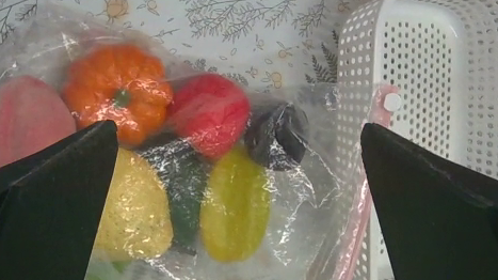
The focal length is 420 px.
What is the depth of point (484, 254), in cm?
7.4
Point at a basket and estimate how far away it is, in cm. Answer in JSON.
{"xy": [448, 37], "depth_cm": 51.4}
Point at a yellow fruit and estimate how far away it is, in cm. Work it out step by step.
Location: (135, 228)
Edges: (128, 259), (152, 167)
Size in pixels = √((152 − 128)² + (259 − 167)²) = 95 px
Actual size ≈ 5.9 cm
Depth = focal length × actual size ÷ size in pixels = 420 × 5.9 ÷ 95 = 26.1 cm
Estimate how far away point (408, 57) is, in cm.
48.5
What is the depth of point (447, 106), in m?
0.52
